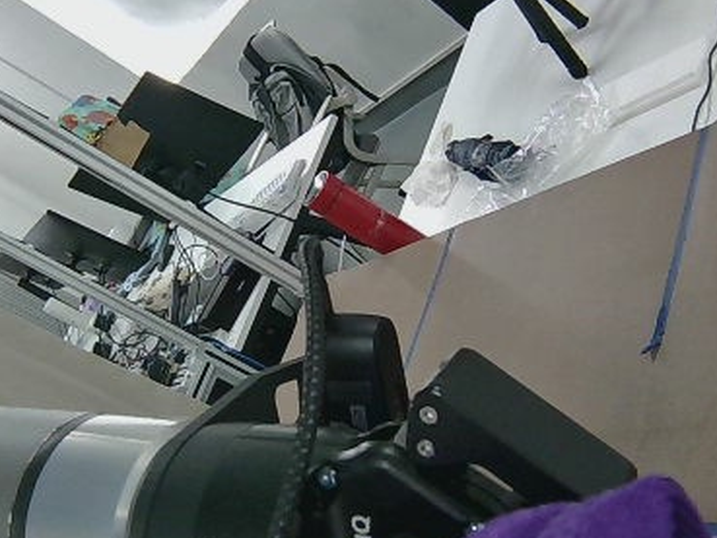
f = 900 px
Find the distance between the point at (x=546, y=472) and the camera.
237mm.
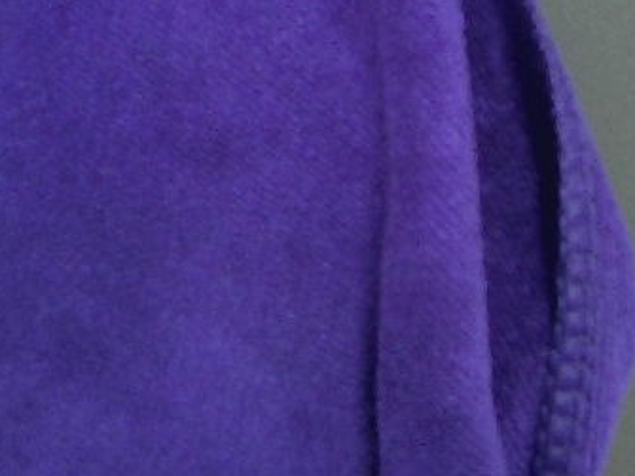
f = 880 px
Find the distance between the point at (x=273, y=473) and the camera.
144mm.
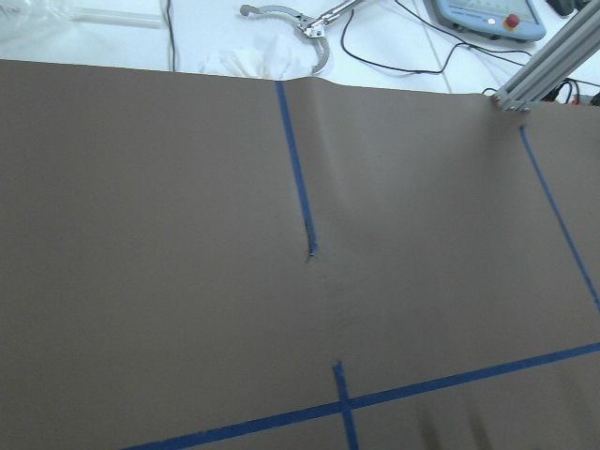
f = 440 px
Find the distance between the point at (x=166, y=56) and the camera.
656mm.
